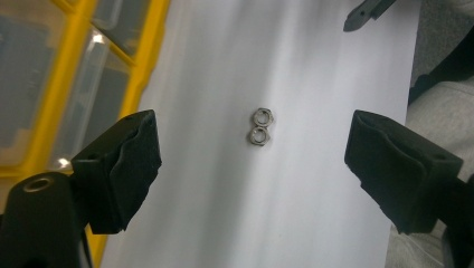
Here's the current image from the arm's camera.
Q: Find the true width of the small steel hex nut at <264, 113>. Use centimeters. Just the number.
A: 2.1
